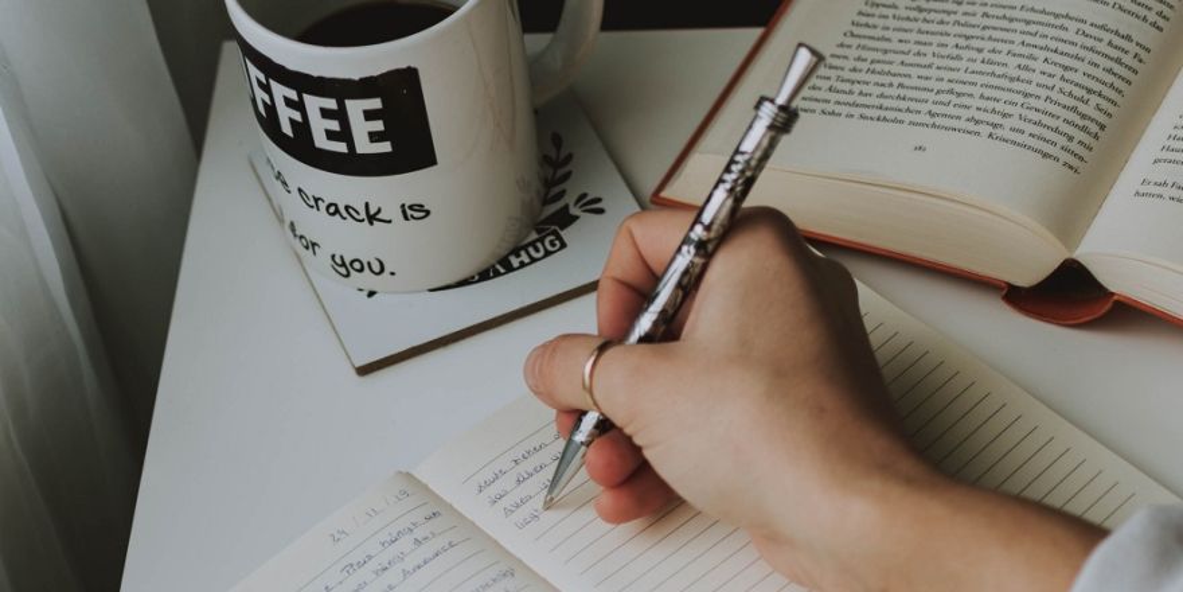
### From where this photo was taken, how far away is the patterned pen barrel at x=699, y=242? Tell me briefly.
44.5 cm.

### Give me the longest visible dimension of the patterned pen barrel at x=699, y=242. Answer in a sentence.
It comes to about 12.8 cm.

